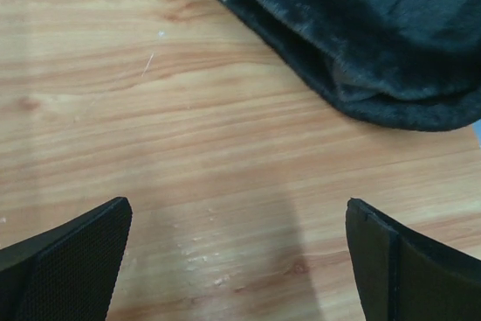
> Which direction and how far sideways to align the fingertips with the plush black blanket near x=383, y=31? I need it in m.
0.070 right
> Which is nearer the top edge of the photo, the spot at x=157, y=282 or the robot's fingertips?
the robot's fingertips
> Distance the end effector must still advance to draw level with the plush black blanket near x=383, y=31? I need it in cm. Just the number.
8.6
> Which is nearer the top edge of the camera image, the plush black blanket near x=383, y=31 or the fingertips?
the plush black blanket near x=383, y=31
